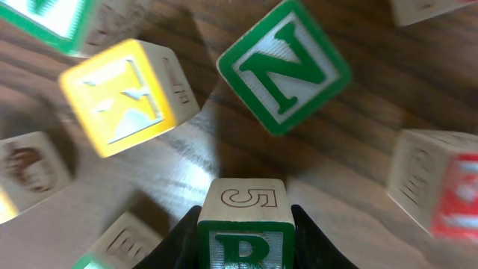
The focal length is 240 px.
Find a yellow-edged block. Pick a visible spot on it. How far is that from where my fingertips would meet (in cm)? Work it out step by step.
Where the fingertips would meet: pixel (238, 220), depth ≈ 9.5 cm
Yellow-edged block: pixel (127, 89), depth ≈ 7.6 cm
Forward = object depth − fingertip depth = 7.6 − 9.5 = -1.9 cm
Right of the fingertips ≈ -3.5 cm
Down from the fingertips ≈ -4.8 cm
Straight-line distance = √(forward² + right² + down²) = √((-1.9)² + (-3.5)² + (-4.8)²) = 6.2 cm
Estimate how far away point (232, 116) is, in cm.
10.6
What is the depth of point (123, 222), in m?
0.116
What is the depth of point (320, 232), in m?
0.072
